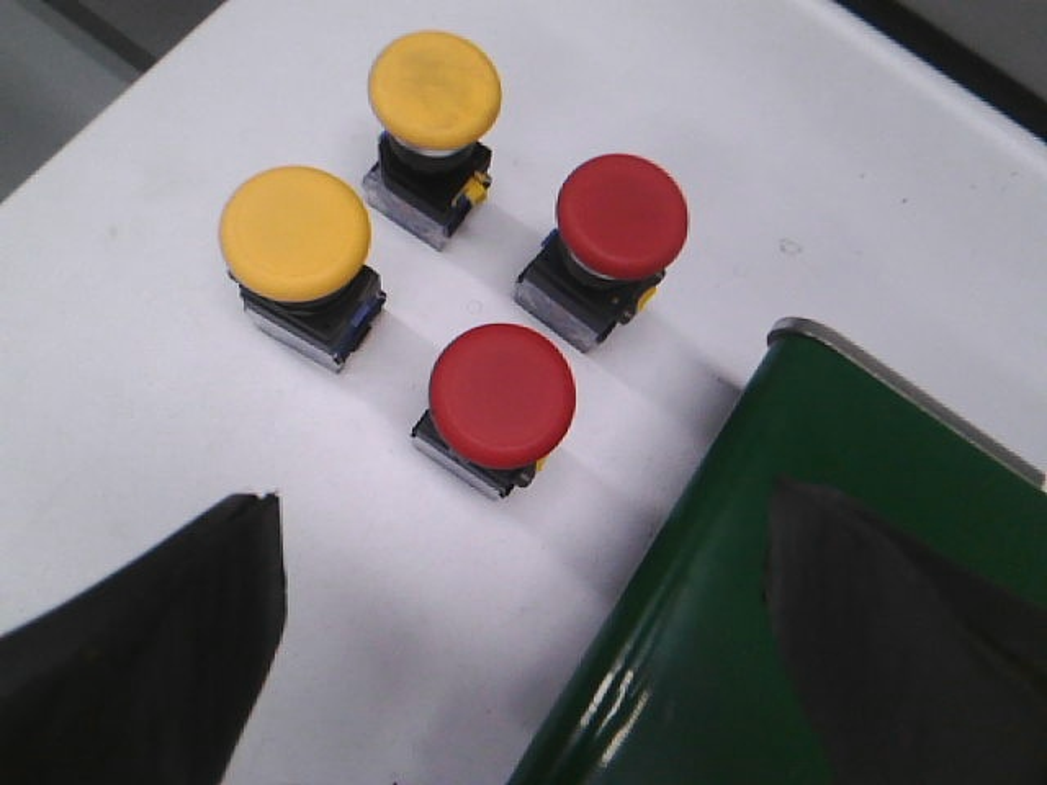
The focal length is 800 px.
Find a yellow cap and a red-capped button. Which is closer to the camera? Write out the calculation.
Yellow cap: at (434, 85), depth: about 23.0 cm
Red-capped button: at (499, 383), depth: about 20.7 cm
Comparison: 20.7 < 23.0
Closer: red-capped button
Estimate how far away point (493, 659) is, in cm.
25.9
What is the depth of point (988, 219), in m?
0.335
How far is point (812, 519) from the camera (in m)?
0.103
